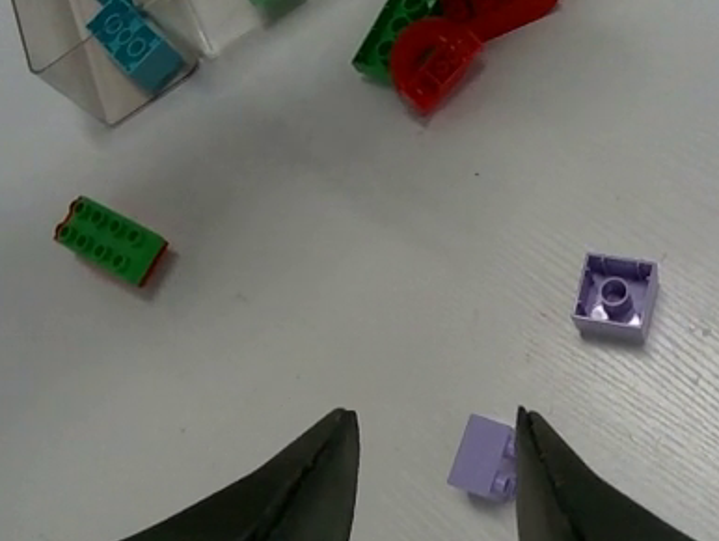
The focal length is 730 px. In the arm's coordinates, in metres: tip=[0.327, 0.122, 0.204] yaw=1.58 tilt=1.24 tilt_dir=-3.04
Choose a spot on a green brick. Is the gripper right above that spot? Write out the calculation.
Green brick: pixel (116, 243)
Going straight down, the gripper lands at: (571, 523)
Offset right in the picture ≈ -0.245 m
Offset up in the picture ≈ 0.156 m
Picture right, in the arm's axes = (cos(yaw), sin(yaw)) = (cos(1.58), sin(1.58)) = (-0.009, 1.000)
Picture up, in the arm's axes = (-sin(yaw), cos(yaw)) = (-1.000, -0.009)
Move = offset right * picture right + offset up * picture up = -0.245 * (-0.009, 1.000) + 0.156 * (-1.000, -0.009) = (-0.154, -0.246) m
Target = tip + move = (0.327, 0.122) + (-0.154, -0.246) = (0.173, -0.124) m
Distance to move = sqrt((-0.154)^2 + (-0.246)^2) = 0.290 m
Lined up (within 0.02 m)? 0.290 >= 0.02, so no
